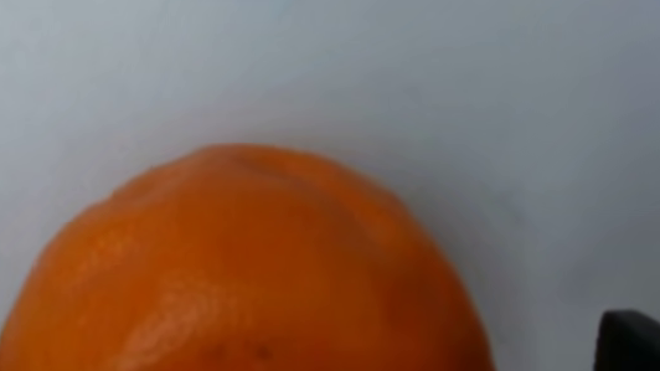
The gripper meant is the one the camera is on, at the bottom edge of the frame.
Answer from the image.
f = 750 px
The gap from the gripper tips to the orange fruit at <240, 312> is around 0.040m.
